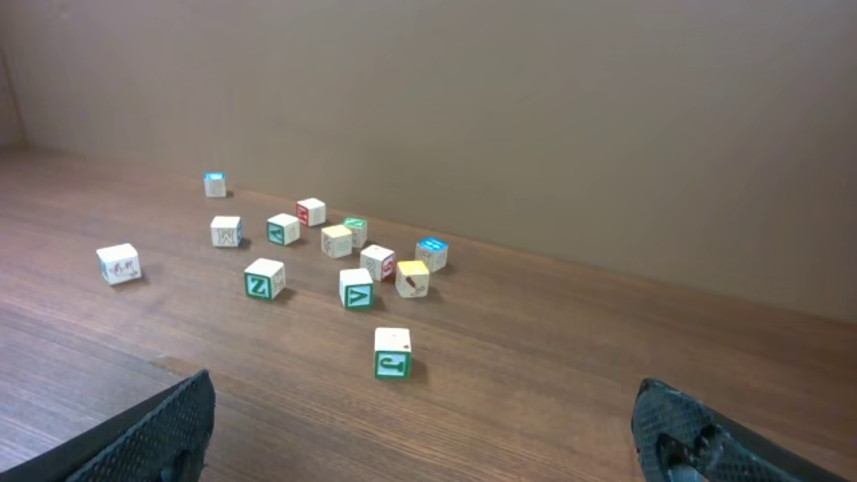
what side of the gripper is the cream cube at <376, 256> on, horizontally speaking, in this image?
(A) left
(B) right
(A) left
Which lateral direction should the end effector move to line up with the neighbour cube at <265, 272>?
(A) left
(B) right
(A) left
